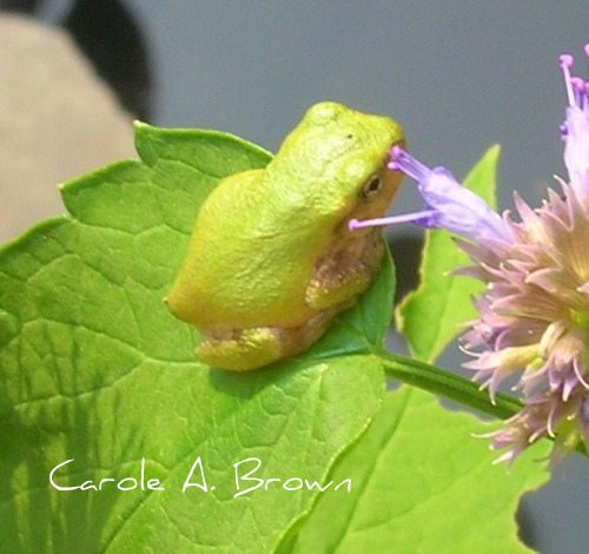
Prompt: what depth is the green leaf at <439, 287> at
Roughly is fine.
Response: Maybe 5 in.

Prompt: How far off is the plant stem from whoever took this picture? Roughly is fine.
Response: The depth is 4 in.

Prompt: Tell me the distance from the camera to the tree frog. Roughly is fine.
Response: I'd say 5 in.

